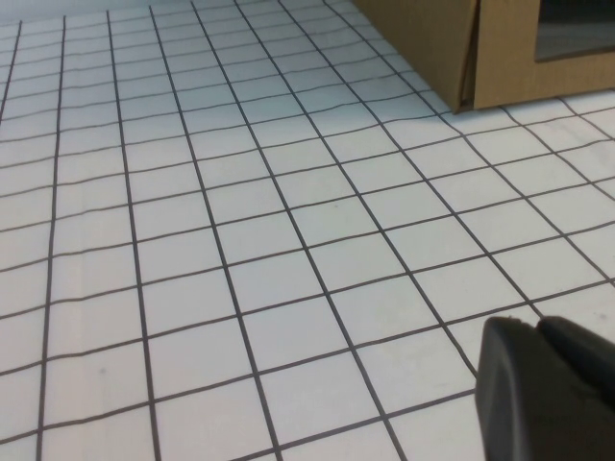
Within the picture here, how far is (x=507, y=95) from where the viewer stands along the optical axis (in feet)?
1.502

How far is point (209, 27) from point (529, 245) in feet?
1.488

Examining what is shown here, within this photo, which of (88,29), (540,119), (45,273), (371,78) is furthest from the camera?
(88,29)

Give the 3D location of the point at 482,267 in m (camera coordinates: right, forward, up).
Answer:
(0.102, 0.332, -0.018)

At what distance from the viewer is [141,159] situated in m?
0.442

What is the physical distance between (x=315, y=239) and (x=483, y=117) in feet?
0.638

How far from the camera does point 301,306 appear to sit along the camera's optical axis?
0.316m

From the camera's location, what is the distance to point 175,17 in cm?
67.8

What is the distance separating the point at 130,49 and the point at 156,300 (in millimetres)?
377

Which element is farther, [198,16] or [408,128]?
[198,16]

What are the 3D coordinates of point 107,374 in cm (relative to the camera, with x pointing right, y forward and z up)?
(-9.6, 28.9, -6.8)

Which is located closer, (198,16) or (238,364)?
(238,364)

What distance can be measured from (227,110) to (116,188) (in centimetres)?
12.8

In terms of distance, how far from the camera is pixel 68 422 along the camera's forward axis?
26.9cm

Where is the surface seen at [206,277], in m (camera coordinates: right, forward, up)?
(-0.056, 0.338, -0.024)

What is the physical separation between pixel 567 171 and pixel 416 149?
0.338 feet

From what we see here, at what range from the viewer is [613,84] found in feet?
1.562

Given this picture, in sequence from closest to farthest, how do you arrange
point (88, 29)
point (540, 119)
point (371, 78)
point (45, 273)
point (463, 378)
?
point (463, 378), point (45, 273), point (540, 119), point (371, 78), point (88, 29)

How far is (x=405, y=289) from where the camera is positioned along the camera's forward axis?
322 millimetres

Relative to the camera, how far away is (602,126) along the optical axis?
1.453 ft

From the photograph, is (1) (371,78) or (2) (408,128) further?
(1) (371,78)

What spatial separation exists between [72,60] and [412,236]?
1.383ft

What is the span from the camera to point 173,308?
32.1 cm
